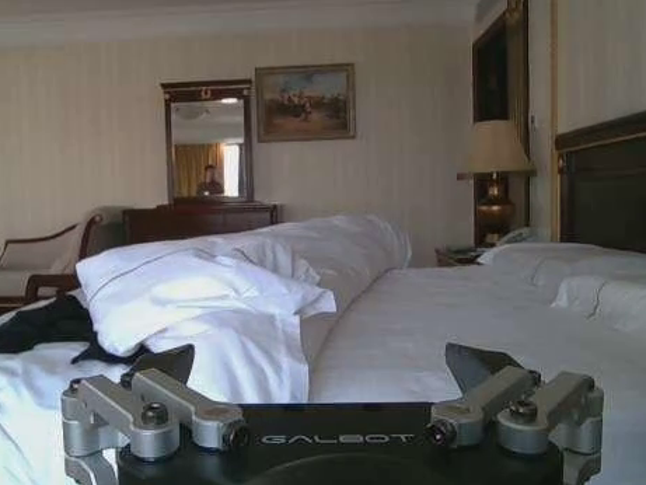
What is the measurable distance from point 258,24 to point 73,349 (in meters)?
3.83

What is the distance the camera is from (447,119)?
14.500 ft

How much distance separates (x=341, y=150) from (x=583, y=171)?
2.21 metres

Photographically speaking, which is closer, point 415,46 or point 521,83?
point 521,83

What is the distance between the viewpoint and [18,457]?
879mm

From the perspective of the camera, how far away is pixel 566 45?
2.74m

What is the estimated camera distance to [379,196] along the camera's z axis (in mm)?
4469

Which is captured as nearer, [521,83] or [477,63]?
[521,83]

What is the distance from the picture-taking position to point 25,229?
4.47 metres

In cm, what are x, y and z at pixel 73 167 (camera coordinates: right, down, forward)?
(-206.8, -62.3, 444.0)

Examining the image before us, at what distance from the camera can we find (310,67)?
14.374ft

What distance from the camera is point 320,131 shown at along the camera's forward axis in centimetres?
442.3

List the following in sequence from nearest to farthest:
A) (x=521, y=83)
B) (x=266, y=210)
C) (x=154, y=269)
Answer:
(x=154, y=269) → (x=521, y=83) → (x=266, y=210)

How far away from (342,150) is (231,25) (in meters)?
1.34

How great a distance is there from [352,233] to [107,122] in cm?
316.8

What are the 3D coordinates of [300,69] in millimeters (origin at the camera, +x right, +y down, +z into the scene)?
(-184, -1387, 4380)

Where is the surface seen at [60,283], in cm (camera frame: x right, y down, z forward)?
(-126.3, 19.9, 259.0)

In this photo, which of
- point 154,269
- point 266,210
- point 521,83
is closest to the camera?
point 154,269

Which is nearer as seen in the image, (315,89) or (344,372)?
(344,372)

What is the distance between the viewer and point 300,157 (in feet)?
14.59

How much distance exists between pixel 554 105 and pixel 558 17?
43.7cm

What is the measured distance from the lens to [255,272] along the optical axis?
1.03m

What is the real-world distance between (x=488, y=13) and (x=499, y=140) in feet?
4.55
